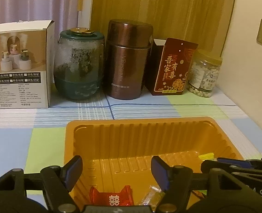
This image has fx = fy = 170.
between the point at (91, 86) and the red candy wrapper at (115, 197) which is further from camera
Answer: The point at (91, 86) lies farther out.
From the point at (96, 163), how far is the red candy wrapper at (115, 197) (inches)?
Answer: Around 3.4 in.
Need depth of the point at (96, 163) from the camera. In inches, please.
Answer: Looks like 10.5 in.
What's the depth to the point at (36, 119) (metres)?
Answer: About 0.322 m from the camera.
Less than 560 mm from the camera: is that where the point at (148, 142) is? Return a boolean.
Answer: True
